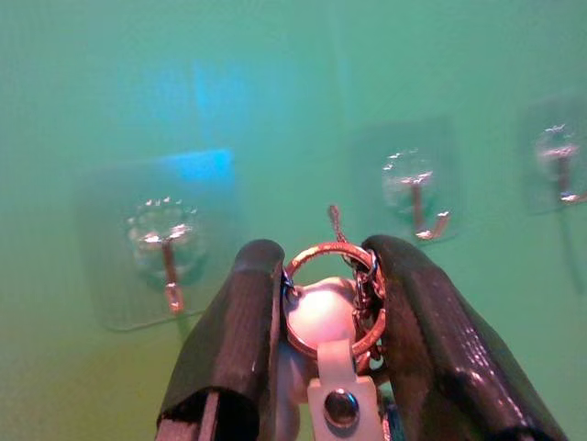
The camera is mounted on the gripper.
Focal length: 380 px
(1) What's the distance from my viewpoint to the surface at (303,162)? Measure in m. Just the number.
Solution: 0.16
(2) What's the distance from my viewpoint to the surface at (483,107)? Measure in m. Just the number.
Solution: 0.18
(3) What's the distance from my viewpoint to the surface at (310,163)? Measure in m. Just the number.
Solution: 0.16
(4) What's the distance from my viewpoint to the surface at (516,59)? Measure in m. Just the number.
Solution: 0.18
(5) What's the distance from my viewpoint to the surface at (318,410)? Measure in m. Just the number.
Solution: 0.08
